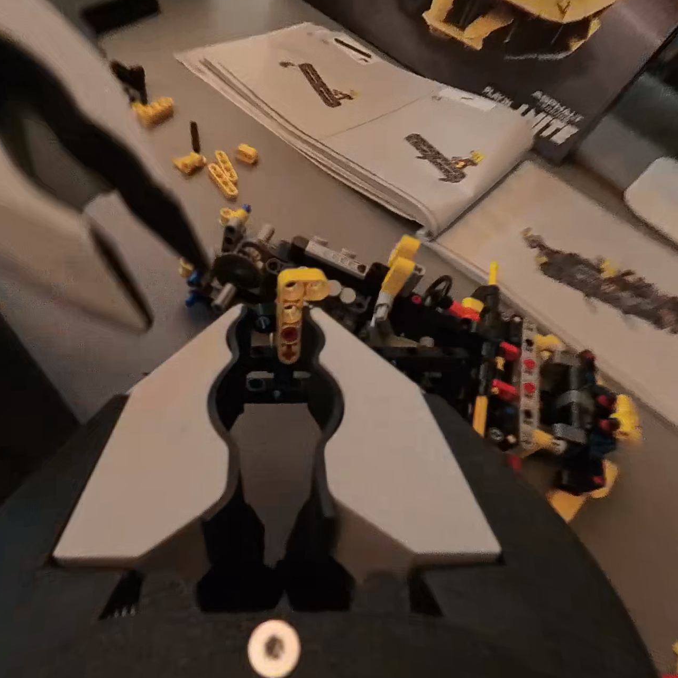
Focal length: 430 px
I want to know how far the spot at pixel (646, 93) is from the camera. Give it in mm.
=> It's about 3003 mm away.
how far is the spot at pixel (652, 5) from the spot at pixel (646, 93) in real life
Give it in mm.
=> The distance is about 3344 mm.
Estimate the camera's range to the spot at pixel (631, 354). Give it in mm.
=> Roughly 319 mm.
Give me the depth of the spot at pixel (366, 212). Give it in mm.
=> About 317 mm.
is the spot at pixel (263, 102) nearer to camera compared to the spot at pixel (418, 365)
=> No.
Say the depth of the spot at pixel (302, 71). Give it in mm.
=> 400 mm.
